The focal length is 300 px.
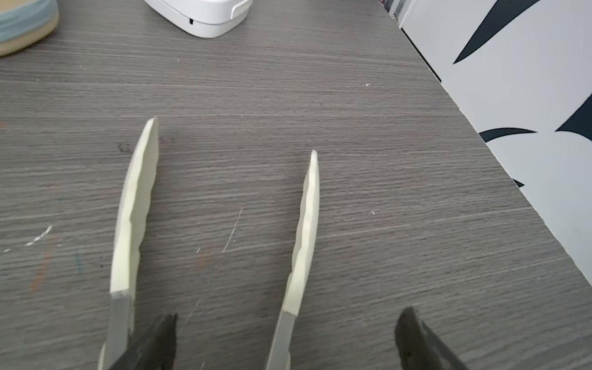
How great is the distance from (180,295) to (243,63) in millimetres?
186

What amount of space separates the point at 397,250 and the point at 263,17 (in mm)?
256

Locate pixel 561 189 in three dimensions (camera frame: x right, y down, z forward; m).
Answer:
(0.246, 0.003, 0.289)

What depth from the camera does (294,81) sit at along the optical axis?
262 mm

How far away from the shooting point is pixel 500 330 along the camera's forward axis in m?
0.18

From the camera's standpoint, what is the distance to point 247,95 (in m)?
0.24

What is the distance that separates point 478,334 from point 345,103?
177 millimetres

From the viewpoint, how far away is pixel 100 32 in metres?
0.23

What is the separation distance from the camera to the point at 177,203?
0.17 meters

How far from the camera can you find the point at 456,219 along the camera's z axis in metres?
0.22

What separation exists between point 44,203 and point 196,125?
0.09 metres

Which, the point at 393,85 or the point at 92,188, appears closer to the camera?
the point at 92,188

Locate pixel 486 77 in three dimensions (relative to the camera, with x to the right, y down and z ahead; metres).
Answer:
(0.219, -0.117, 0.346)

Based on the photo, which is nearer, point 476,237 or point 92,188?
point 92,188

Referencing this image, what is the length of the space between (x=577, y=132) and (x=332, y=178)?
0.776ft

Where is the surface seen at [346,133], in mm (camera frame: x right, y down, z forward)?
(39, -39, 241)

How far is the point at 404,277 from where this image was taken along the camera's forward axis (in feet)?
0.61

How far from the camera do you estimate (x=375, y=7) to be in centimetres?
39.6

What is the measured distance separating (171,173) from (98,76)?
3.81 inches

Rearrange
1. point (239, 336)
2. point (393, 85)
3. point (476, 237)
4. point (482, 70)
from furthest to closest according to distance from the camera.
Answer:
1. point (482, 70)
2. point (393, 85)
3. point (476, 237)
4. point (239, 336)

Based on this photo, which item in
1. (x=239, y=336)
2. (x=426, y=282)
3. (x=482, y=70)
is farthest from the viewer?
(x=482, y=70)

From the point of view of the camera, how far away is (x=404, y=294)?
0.18 m
